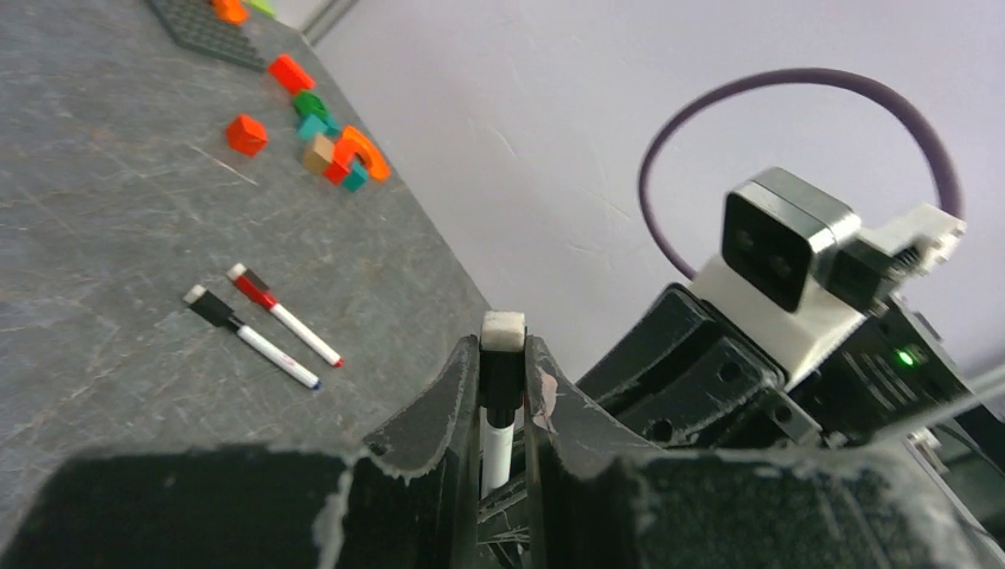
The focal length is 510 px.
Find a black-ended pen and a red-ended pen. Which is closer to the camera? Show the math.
Black-ended pen: at (251, 344), depth ≈ 36.4 cm
Red-ended pen: at (285, 318), depth ≈ 40.5 cm
Compare the depths: 36.4 < 40.5
Closer to the camera: black-ended pen
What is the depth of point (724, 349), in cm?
18.6
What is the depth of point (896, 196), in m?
0.675
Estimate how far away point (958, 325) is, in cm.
67.4
